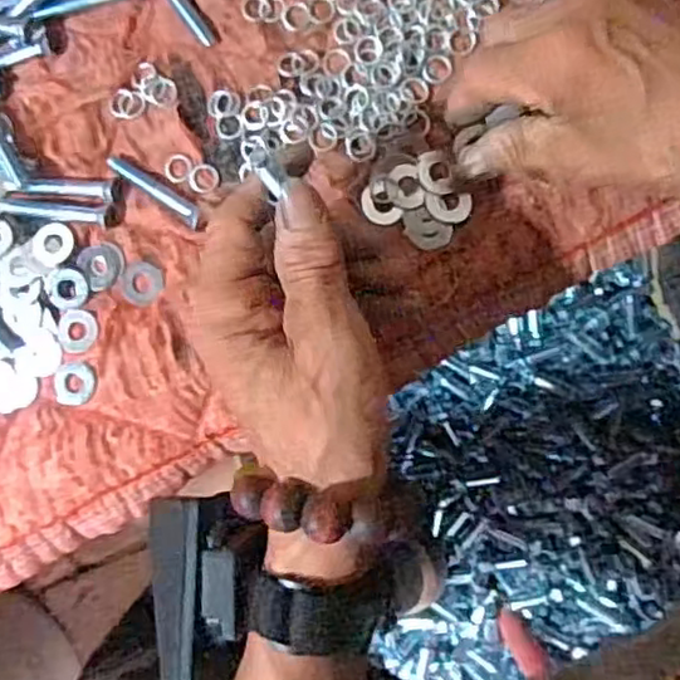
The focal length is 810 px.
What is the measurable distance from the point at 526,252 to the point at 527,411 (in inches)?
15.68

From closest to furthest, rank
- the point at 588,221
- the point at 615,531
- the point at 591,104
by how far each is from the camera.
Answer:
1. the point at 591,104
2. the point at 588,221
3. the point at 615,531

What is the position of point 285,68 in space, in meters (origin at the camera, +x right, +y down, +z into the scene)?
(-0.026, -0.134, 0.387)

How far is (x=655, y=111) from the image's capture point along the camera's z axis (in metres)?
0.30

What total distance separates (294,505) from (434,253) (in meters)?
0.15

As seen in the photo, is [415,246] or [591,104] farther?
[415,246]

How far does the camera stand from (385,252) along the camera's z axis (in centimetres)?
39.1

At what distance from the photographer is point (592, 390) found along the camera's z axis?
0.76 m

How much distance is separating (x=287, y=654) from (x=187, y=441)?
0.13 meters

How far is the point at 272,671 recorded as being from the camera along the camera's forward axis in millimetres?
308

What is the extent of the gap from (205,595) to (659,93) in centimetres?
25.2

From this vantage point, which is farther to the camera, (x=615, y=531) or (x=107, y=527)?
(x=615, y=531)

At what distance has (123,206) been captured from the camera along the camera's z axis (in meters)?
0.40

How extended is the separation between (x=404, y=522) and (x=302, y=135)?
0.51m

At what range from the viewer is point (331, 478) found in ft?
0.98

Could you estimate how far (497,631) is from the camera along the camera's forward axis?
82.4 cm

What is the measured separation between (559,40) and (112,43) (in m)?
0.22

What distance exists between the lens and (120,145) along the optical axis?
15.51 inches

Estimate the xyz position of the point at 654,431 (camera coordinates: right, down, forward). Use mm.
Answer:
(274, 78, 754)

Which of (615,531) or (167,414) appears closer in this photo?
(167,414)

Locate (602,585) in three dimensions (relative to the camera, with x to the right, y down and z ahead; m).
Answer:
(0.236, 0.219, 0.787)

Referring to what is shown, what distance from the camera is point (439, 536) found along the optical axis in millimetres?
807

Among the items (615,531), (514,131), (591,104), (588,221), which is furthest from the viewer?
(615,531)
